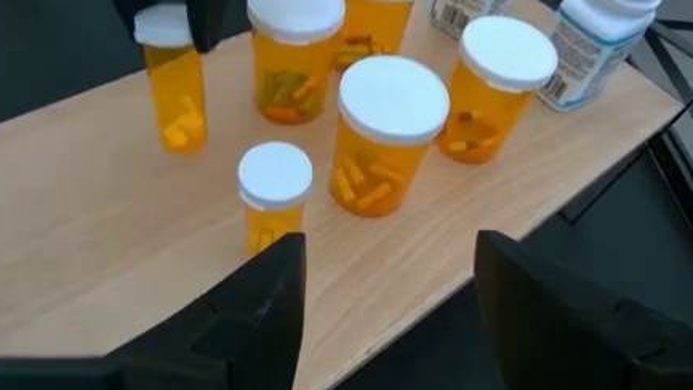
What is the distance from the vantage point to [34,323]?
204 mm

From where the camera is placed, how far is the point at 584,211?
1.487 ft

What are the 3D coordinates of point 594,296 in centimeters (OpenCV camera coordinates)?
(3.6, 1.5, 7.6)

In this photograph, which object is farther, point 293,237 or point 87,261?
point 87,261

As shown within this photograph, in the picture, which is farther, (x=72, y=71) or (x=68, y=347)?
(x=72, y=71)

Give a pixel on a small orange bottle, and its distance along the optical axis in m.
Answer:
(274, 192), 0.182 m

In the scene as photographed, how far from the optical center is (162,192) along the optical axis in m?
0.245

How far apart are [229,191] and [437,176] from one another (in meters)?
0.106

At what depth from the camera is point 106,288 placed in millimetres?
215

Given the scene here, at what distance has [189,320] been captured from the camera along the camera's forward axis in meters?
0.068

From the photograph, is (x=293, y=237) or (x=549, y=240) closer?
(x=293, y=237)

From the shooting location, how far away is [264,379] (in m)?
0.074

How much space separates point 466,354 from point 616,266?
0.512 ft

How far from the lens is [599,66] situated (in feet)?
0.921

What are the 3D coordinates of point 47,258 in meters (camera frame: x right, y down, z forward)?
(-0.127, 0.027, 0.219)

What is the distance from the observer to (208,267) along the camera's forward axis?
22.7cm

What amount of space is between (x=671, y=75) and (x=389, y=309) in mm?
2077

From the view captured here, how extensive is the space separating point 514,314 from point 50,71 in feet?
1.640
